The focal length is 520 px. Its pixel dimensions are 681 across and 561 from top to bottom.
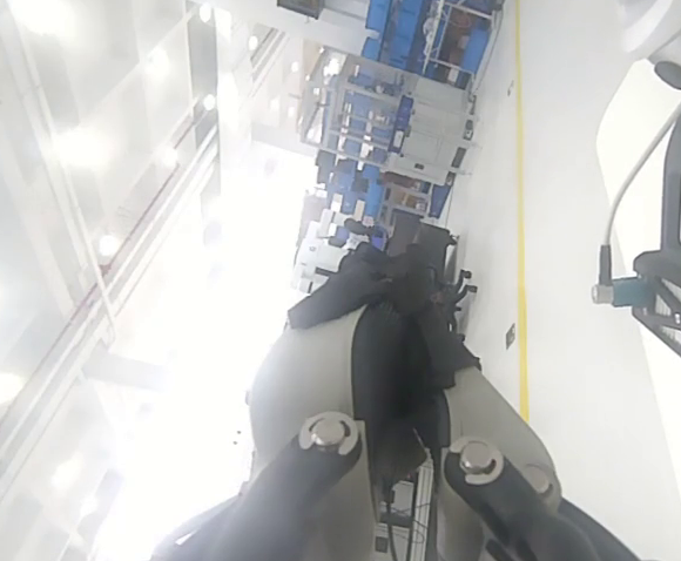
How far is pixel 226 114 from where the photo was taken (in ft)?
22.466

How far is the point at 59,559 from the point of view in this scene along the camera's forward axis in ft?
19.396

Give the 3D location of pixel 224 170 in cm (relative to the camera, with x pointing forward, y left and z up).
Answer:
(695.9, 135.2, 131.2)

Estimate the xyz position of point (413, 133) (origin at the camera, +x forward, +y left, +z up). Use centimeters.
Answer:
(525.4, -78.7, 141.5)

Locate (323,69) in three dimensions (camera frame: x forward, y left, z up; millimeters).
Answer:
(5913, 101, 2210)

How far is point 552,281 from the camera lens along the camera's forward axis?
8.047ft

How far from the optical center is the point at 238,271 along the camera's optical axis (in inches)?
263.65

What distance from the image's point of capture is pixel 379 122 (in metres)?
5.304

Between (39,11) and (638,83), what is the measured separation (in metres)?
5.587

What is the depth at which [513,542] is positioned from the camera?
74 millimetres

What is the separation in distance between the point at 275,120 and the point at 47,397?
393.9 centimetres

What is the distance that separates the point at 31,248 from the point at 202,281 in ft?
6.127

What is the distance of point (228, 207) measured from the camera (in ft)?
22.727

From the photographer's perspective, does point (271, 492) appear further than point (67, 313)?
No

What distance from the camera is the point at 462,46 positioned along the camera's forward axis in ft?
16.354

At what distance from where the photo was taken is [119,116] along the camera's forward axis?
19.863 feet

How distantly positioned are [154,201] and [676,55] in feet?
22.929

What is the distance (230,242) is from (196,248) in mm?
423

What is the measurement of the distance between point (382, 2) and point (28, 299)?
4.293m
